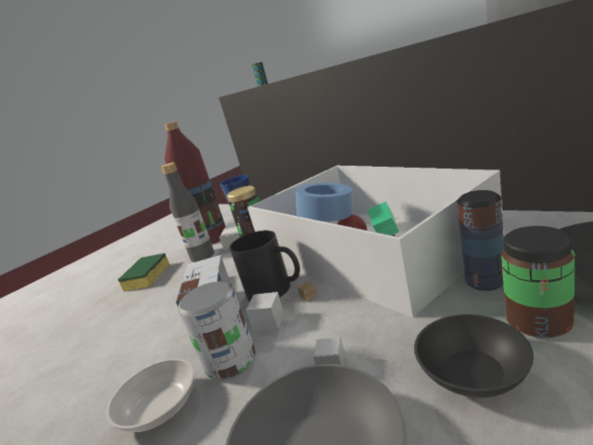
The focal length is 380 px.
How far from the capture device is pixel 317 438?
379mm

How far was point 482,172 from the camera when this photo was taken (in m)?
0.628

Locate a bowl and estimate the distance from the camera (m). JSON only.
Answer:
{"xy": [473, 355], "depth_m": 0.426}

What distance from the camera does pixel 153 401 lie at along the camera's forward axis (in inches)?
19.18

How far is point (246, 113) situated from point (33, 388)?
3.693 ft

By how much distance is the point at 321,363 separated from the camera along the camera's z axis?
1.484 ft

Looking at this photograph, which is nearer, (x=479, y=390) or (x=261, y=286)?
(x=479, y=390)

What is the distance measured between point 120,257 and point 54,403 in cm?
56.6

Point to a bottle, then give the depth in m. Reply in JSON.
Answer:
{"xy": [187, 217], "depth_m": 0.851}

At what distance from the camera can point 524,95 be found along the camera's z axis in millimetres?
884

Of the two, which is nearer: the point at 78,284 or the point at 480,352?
the point at 480,352

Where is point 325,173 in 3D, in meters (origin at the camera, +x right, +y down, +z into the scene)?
(0.068, -0.113, 0.882)

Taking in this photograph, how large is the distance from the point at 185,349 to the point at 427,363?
35.7 centimetres

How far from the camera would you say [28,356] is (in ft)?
2.241

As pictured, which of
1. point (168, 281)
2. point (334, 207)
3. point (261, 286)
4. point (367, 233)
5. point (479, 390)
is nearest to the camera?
point (479, 390)

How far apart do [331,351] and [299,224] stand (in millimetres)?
248

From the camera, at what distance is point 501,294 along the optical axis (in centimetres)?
51.5

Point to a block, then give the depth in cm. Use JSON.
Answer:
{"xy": [383, 219], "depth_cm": 67.7}

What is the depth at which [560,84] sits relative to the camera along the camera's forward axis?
32.90 inches

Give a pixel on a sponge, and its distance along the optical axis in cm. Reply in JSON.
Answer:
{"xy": [144, 272], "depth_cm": 83.0}

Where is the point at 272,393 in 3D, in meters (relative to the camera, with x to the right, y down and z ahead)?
(-0.026, 0.190, 0.420)
